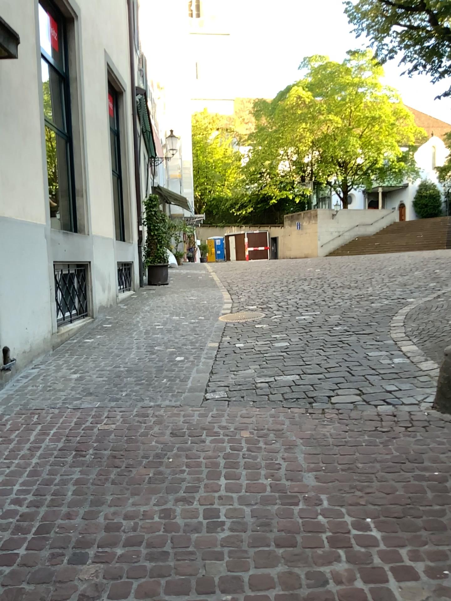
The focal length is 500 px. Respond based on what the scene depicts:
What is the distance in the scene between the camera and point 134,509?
7.95ft

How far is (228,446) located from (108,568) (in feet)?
3.90

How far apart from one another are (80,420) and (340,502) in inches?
77.7

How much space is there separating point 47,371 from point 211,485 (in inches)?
102

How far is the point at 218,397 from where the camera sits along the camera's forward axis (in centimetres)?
405

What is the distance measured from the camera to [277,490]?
2533 mm

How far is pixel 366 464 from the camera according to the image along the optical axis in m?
2.76

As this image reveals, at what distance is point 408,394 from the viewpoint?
3.94 meters

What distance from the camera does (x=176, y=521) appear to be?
7.58 feet

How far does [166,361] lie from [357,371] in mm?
1818

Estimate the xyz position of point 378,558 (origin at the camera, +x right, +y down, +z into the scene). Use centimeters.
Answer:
(62, 106, 200)

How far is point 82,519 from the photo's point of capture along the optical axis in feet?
7.75

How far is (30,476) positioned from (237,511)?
1.23 m

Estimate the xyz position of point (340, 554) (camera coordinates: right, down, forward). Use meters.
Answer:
(0.47, 1.06, 2.04)

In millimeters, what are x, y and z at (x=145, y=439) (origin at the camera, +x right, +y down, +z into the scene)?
(-511, 941, 3227)

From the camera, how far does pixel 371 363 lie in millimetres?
4559

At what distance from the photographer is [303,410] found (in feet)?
11.9
